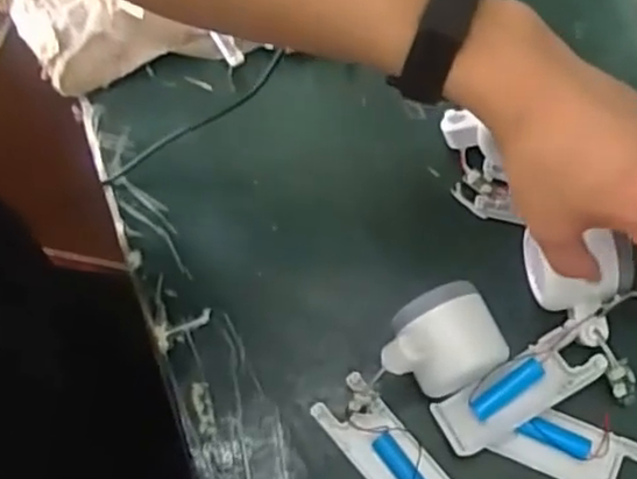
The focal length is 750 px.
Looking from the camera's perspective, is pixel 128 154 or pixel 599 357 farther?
pixel 128 154

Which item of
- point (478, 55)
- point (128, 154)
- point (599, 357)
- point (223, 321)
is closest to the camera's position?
point (478, 55)

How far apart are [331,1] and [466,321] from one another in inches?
7.47

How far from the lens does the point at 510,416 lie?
44.3 cm

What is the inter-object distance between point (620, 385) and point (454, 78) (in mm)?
220

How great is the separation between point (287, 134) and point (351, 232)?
0.277ft

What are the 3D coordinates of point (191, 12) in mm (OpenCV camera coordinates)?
(-62, -112, 398)

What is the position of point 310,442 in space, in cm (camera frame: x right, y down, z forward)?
(-0.5, 12.7, 46.4)

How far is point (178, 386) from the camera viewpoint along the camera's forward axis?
49.2cm

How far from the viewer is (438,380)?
42.9cm

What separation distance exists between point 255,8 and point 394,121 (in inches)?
7.30

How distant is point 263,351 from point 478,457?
0.510ft

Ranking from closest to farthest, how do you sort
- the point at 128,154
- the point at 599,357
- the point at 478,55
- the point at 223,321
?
the point at 478,55, the point at 599,357, the point at 223,321, the point at 128,154

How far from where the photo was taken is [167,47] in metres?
0.580

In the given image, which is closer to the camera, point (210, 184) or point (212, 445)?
point (212, 445)

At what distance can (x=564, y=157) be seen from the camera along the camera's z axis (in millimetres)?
364

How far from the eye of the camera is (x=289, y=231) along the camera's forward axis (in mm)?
538

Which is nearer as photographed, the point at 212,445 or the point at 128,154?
the point at 212,445

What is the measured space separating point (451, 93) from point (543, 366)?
17.8cm

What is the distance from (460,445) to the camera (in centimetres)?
43.6

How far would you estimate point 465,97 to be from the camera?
369 millimetres

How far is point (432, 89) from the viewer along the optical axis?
0.377 metres

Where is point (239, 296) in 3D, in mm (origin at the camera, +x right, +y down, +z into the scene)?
(-53, 40, 518)
